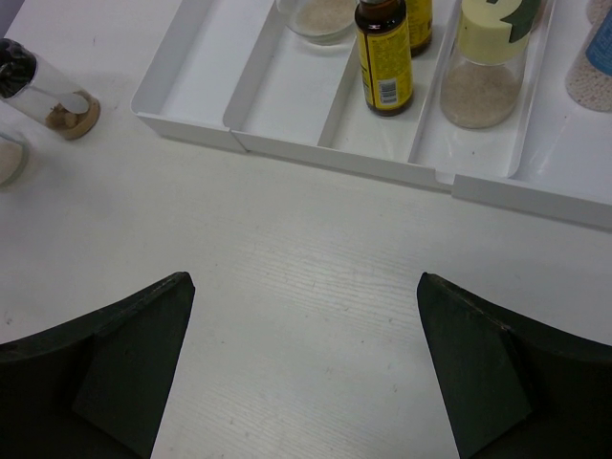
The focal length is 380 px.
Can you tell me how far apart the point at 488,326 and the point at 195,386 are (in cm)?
30.2

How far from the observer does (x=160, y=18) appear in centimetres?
49.5

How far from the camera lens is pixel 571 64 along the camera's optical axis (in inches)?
12.85

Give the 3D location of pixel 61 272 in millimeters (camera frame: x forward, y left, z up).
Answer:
(411, 265, -48)

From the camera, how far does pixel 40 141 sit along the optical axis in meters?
0.49

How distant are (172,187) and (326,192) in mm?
170

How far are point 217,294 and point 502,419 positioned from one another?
0.30 metres

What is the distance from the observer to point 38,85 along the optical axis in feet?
1.31

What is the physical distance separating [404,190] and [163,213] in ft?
0.81

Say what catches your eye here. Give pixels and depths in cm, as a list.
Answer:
- white tray (192, 68): 44.6 cm
- yellow-capped jar (487, 68): 26.8 cm

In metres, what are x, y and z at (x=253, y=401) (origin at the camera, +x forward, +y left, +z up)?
(0.313, 0.041, -0.145)

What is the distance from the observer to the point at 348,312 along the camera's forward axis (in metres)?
0.32

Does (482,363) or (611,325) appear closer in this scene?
(482,363)

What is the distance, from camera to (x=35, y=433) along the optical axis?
68mm

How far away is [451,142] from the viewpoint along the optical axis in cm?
33.1

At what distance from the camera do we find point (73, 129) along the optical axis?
45.3 cm

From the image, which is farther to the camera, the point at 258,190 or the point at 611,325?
the point at 258,190

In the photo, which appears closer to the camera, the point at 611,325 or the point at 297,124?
the point at 611,325
